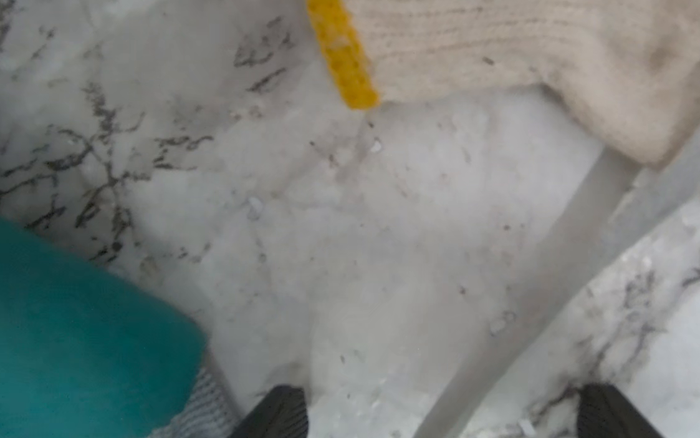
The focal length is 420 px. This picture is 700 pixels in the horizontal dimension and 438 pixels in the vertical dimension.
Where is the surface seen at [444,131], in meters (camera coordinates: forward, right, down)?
(0.086, 0.021, -0.018)

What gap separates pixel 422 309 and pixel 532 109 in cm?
4.8

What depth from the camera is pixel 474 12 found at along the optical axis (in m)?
0.07

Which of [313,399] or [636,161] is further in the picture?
[313,399]

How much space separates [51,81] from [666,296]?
14.3 centimetres

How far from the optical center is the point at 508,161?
0.277 feet

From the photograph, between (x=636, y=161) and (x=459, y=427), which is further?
(x=459, y=427)

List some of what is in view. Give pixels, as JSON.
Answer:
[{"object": "free lace", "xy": [668, 194]}]

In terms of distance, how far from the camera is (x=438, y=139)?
0.09m

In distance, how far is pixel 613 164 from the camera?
0.08m

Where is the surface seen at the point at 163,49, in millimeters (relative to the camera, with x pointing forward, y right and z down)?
(96, -39, -34)

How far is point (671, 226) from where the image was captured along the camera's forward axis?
0.08 metres

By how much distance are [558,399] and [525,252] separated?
0.03 metres

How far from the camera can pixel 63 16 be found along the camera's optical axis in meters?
0.10

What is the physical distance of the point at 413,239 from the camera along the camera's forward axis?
9.3 centimetres

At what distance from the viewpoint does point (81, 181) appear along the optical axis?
10.8cm

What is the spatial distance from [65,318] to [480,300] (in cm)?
8.2
